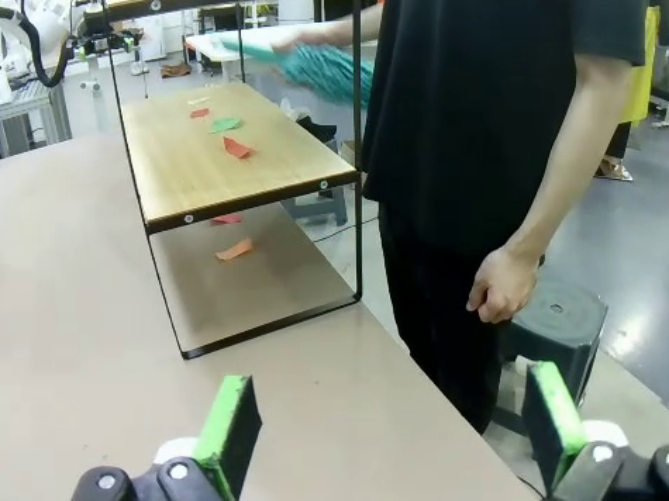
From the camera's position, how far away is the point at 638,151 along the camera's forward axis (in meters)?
3.037

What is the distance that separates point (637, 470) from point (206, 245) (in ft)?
2.101

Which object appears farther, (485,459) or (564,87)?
(564,87)

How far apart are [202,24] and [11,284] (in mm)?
5128

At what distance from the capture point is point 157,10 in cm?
33.3

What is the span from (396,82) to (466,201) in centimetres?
19.1

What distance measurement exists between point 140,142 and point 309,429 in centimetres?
38.5

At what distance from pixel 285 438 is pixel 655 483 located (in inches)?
14.74

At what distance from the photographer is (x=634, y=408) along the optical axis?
1.320 metres

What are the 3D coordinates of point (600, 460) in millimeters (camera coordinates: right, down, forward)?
(54, 44, 87)

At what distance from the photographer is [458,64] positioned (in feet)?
1.845

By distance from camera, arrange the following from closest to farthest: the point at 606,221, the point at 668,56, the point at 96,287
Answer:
the point at 96,287, the point at 606,221, the point at 668,56

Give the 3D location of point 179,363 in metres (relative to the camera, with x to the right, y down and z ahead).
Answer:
(-0.159, 0.116, 0.495)

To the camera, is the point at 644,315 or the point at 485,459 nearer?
the point at 485,459

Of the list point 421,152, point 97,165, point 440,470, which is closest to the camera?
point 440,470

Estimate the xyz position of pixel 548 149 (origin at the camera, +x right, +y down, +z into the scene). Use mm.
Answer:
(256, -120, 562)

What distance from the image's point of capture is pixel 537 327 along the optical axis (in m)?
1.152

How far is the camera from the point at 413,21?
23.87 inches

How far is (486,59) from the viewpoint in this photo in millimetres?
537

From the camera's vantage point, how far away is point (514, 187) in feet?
1.976

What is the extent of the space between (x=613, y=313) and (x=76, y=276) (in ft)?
5.842

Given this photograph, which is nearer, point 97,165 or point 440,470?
point 440,470

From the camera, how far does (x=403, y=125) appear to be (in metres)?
0.683
